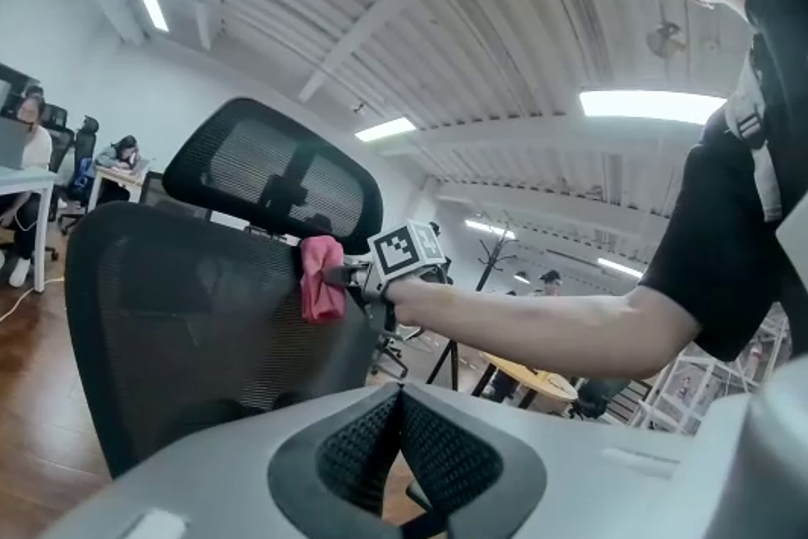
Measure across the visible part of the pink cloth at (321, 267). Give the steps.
Actual size ≈ 13.9 cm
Endpoints: (319, 237), (325, 321)
Size in the image = √((325 - 319)² + (321 - 237)²) = 84 px
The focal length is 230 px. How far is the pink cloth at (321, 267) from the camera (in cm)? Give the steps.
Depth = focal length · actual size / size in the image = 230 · 13.9 / 84 = 38.1 cm
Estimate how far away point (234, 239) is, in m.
0.27
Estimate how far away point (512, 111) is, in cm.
189.5
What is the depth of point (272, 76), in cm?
243.3
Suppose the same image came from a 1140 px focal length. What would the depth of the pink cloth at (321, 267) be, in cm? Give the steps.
Depth = focal length · actual size / size in the image = 1140 · 13.9 / 84 = 188.6 cm
